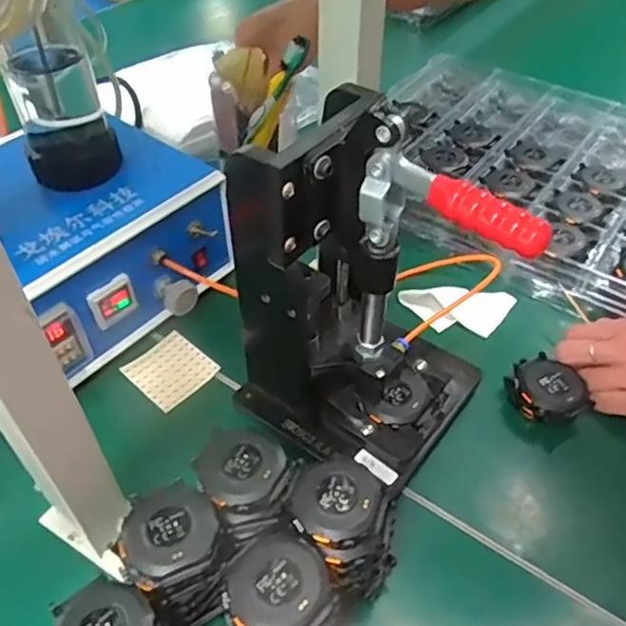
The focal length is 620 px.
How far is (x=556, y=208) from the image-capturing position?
0.572m

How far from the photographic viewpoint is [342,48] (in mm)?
382

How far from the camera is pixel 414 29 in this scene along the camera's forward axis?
0.971m

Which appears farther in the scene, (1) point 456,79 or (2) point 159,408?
(1) point 456,79

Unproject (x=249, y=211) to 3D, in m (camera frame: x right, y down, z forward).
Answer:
(-0.034, -0.055, 0.333)

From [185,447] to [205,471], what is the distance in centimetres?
10.2

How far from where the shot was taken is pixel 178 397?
46.9 centimetres

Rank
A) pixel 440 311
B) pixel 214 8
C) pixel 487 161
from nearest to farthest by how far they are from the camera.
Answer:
pixel 440 311 → pixel 487 161 → pixel 214 8

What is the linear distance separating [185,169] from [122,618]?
0.322 metres

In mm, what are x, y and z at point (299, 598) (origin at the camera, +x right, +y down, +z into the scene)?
(-7, 135, 292)

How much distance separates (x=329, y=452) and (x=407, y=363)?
91 millimetres

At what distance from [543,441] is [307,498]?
0.211 meters

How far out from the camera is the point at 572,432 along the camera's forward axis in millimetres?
447

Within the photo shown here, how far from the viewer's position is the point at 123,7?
5.783ft

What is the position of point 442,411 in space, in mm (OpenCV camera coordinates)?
(92, 69, 437)

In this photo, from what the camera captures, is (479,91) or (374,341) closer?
(374,341)

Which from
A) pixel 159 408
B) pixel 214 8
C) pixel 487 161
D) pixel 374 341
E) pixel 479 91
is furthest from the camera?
pixel 214 8

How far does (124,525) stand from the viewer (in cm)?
32.4

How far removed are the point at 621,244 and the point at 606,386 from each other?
0.513 feet

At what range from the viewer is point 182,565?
1.009 feet

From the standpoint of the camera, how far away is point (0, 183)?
1.557 ft

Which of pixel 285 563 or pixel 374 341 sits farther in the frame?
pixel 374 341

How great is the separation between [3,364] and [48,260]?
184 mm
